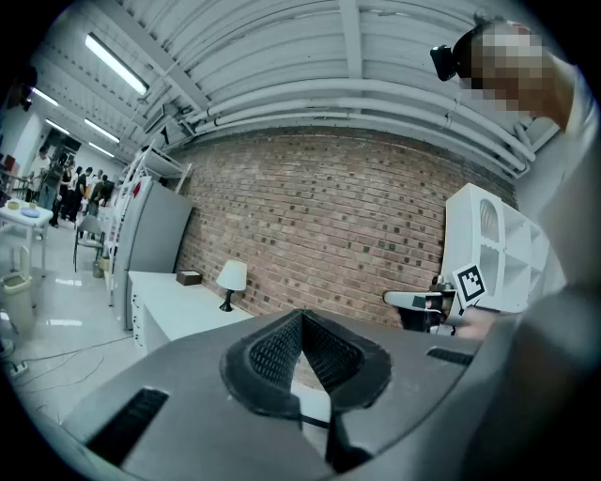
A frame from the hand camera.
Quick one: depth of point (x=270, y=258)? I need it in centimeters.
102.8 cm

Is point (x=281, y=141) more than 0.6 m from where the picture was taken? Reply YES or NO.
YES

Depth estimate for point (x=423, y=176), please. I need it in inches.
33.6 in

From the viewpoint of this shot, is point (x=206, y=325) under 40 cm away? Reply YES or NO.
NO

